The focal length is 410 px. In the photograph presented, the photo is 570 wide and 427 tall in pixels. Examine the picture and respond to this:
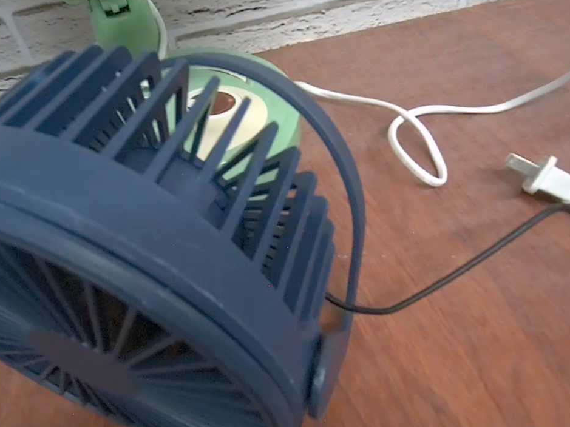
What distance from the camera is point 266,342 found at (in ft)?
0.260

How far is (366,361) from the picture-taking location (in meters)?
0.178

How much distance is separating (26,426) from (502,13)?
0.480m

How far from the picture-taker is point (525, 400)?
164 mm

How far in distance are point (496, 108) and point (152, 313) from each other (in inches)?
11.64

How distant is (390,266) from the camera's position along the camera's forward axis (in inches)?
8.38

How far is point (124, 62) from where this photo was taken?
10.8cm

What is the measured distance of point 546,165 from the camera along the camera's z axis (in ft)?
0.757

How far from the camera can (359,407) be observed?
164 mm

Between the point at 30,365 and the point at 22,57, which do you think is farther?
the point at 22,57

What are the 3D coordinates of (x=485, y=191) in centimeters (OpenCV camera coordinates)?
(11.4, -1.1, 24.6)

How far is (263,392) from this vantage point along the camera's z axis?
0.265 feet

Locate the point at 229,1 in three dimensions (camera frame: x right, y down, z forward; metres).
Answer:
(-0.055, -0.189, 0.397)

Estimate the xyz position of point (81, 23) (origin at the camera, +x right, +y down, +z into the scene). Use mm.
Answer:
(-190, -164, 374)

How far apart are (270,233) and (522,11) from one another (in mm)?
423

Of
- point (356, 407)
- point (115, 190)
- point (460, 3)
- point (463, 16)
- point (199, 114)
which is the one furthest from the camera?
point (460, 3)

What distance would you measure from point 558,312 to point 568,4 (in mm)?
339

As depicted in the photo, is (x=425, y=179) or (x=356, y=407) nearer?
(x=356, y=407)

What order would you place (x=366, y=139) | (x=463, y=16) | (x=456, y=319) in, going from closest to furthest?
(x=456, y=319) < (x=366, y=139) < (x=463, y=16)

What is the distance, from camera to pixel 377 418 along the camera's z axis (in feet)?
0.529

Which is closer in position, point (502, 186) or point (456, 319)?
point (456, 319)

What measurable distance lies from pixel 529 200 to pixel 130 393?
0.741ft

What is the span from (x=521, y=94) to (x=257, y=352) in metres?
0.309
